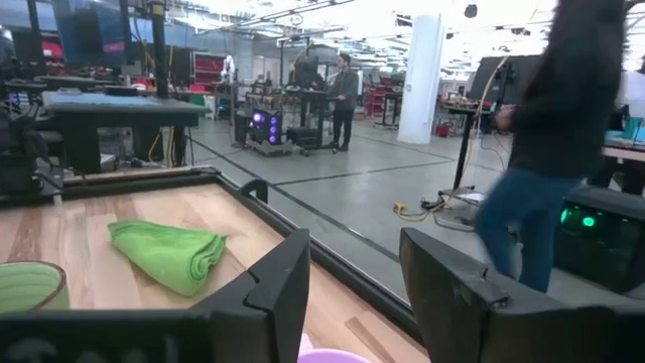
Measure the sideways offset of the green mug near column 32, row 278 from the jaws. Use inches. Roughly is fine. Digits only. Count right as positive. -9
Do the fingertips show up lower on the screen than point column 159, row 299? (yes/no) no
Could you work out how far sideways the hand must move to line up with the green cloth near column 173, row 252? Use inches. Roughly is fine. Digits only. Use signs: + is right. -8
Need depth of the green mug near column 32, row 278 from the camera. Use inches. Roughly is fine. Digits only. 10
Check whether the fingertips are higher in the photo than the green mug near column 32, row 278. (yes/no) yes
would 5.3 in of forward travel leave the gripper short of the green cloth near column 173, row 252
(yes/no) yes
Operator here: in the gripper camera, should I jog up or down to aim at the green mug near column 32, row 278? down
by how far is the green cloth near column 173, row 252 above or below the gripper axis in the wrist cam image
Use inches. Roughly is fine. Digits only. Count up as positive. -7
